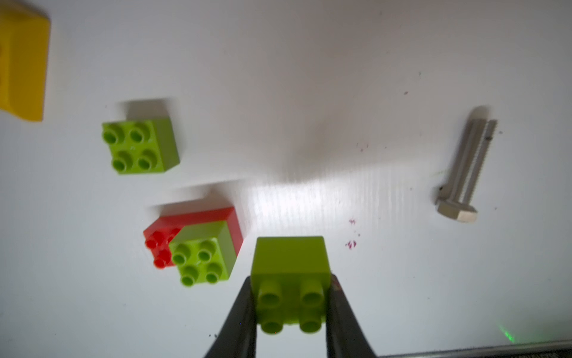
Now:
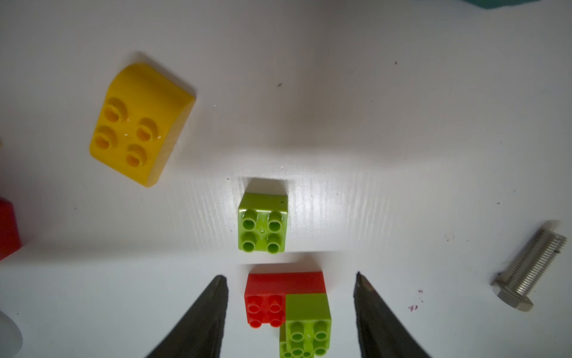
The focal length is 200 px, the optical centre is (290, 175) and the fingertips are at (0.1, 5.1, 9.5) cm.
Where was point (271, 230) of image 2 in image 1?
[135, 142]
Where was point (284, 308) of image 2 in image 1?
[175, 235]
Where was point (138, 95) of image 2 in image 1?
out of view
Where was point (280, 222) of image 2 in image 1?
[142, 132]
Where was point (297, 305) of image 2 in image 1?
[189, 231]
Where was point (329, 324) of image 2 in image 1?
[216, 246]
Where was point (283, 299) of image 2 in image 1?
[179, 229]
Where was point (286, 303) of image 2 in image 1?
[180, 233]
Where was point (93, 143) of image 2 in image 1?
out of view
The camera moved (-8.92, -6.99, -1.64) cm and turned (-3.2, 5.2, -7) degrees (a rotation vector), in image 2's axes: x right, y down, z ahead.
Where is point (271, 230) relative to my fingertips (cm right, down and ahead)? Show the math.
Match in image 1: (135, 142)
Lens distortion: small
With the camera's turn undone = (135, 142) rotated by (3.2, -5.2, 7) degrees = (108, 106)
Disparity in x = 108 - 271 = -163 px
Pixels from centre = 108 - 290 = -182 px
Depth = (focal length * move right - pixels from centre * move ahead) / disparity = (200 * (-8.92) - (-182) * (-1.64)) / (-163) = (-1784 - 298.48) / (-163) = -2082.48 / (-163) = 12.8 cm
Right of the camera ~ -1.2 cm
Down from the camera ~ 3.3 cm
Offset = (right, down, depth) - fingertips = (-1.2, 3.3, 12.8) - (0.1, 5.1, 9.5) = (-1.3, -1.8, 3.3) cm
Between the fingers? no
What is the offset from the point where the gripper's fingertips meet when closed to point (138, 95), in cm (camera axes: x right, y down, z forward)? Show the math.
Match in image 1: out of view, so can't triangulate
Estimated depth ~ 10.3 cm
Right of the camera ~ -7.9 cm
Down from the camera ~ -3.8 cm
Offset = (right, down, depth) - fingertips = (-7.9, -3.8, 10.3) - (0.1, 5.1, 9.5) = (-8.0, -8.9, 0.8) cm
Between the fingers? no
